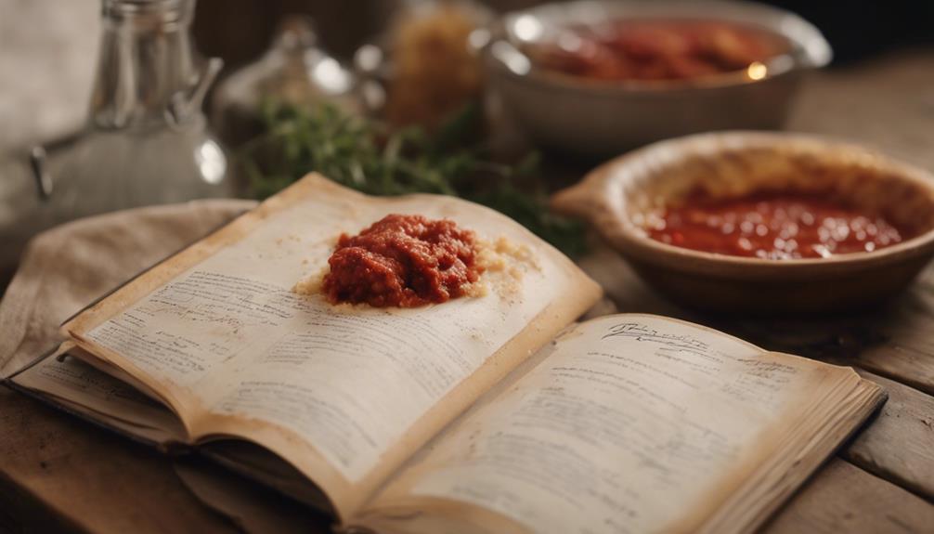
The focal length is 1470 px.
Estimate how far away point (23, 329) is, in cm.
60.2
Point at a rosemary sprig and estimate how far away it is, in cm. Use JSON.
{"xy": [399, 165], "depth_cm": 72.3}
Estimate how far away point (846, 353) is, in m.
0.614
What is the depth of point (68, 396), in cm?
56.1
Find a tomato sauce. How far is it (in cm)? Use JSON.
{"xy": [773, 226], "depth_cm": 66.6}
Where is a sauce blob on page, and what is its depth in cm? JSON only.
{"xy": [404, 262], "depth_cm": 57.7}
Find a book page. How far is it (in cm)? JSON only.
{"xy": [327, 345], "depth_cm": 54.4}
